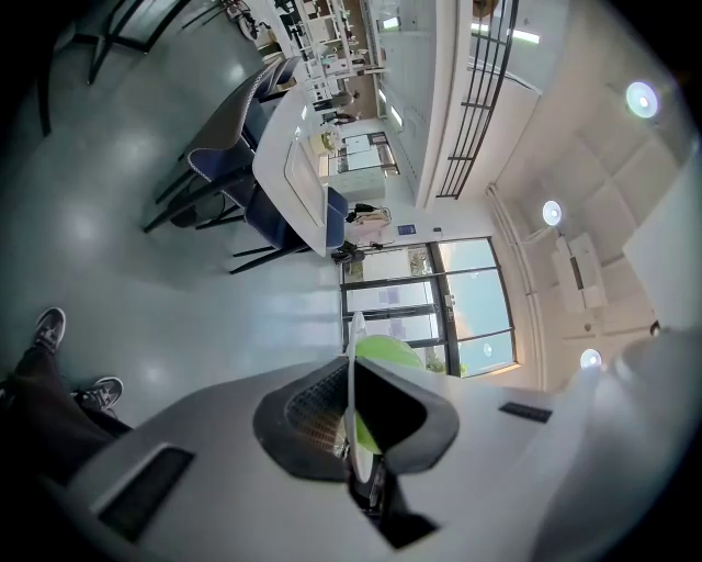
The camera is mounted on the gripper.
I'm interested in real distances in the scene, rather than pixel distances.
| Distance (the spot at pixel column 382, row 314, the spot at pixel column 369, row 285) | 78.5 cm. |
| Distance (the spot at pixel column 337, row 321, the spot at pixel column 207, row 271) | 304.2 cm. |
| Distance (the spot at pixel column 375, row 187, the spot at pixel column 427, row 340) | 420.8 cm. |
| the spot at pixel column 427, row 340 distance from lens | 362.9 cm. |
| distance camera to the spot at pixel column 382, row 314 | 397.0 cm. |
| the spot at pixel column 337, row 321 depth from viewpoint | 367.1 cm. |
